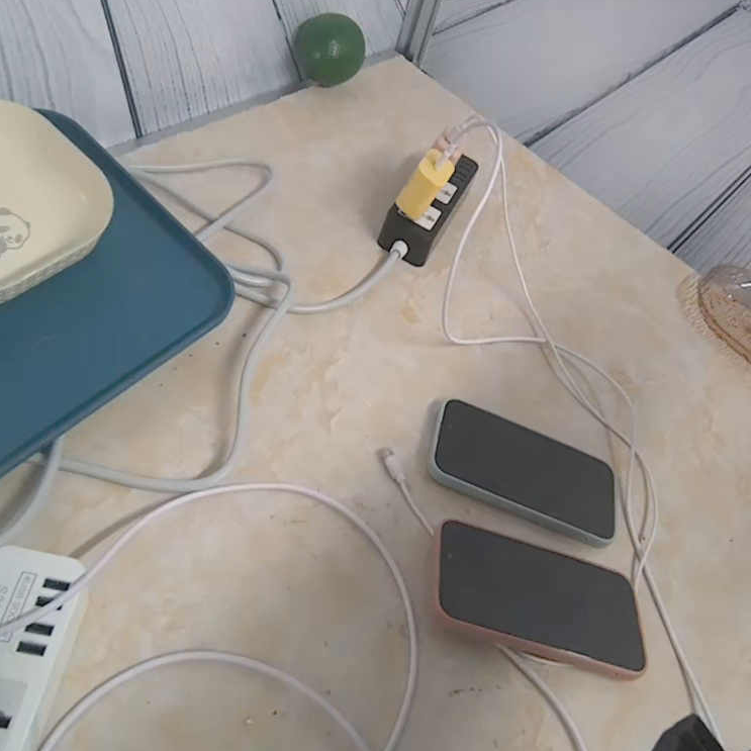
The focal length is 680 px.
Tell me how far into the scene the phone at (519, 595) sits, measured from the camera.
Around 43 cm
Does the phone at (519, 595) measure wider than 5 cm across?
Yes
Compute the real length of the phone at (519, 595).
Around 14 cm
